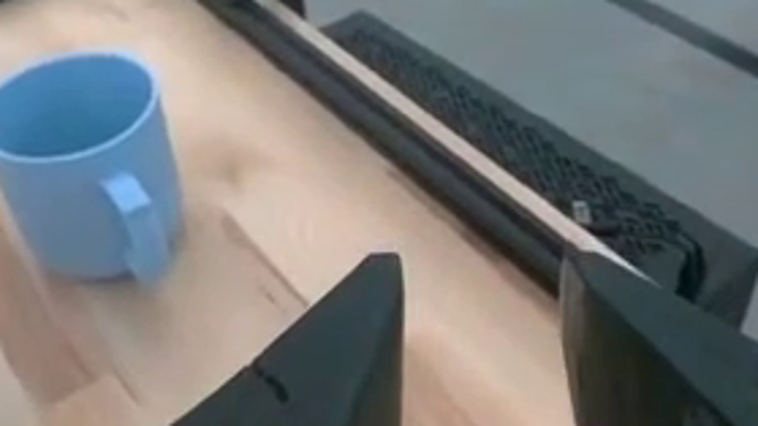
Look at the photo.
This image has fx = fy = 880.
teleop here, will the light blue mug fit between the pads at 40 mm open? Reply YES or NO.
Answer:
NO
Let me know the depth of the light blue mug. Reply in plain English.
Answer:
Around 455 mm.
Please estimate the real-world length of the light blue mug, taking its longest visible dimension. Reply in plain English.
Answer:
It's 114 mm long.
